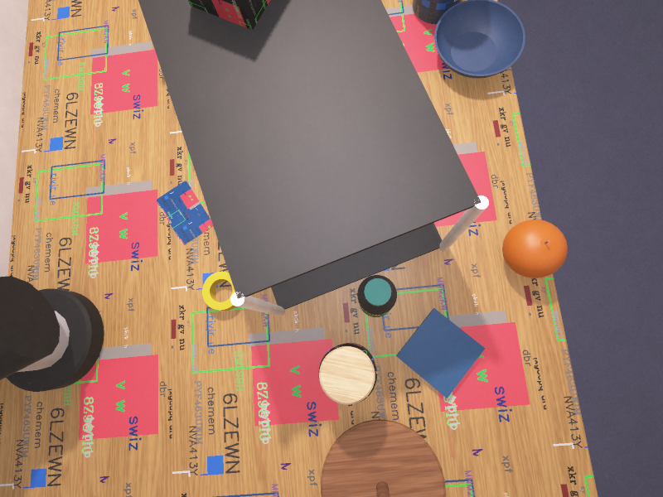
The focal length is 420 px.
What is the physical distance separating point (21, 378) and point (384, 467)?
48.8 centimetres

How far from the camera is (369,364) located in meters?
0.456

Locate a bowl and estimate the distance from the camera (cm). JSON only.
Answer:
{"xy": [479, 38], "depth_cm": 63.7}

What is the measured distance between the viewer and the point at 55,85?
68.7 cm

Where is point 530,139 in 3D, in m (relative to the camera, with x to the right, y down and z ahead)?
(0.615, -0.336, 1.296)

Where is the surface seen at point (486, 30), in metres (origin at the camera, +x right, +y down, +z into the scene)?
(0.234, -0.331, 0.636)

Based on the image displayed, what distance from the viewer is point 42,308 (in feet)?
1.675

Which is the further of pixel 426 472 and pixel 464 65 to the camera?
pixel 464 65

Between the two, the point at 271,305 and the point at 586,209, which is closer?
the point at 271,305

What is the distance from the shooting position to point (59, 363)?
0.556 m

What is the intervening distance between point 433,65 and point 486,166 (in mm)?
181

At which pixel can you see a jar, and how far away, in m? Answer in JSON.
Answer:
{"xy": [348, 373], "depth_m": 0.456}

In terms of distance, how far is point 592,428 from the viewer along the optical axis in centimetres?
111.9

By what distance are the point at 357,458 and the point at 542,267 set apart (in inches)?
12.82

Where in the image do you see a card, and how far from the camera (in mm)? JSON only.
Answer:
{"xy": [184, 212], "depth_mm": 622}

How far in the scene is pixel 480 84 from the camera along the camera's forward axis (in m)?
0.626

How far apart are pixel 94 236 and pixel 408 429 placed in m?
0.521

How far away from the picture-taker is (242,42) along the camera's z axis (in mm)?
445

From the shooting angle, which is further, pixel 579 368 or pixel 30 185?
pixel 579 368

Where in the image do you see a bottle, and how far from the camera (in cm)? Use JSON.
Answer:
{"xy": [376, 296], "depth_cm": 46.6}

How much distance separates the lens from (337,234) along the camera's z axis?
0.394 meters
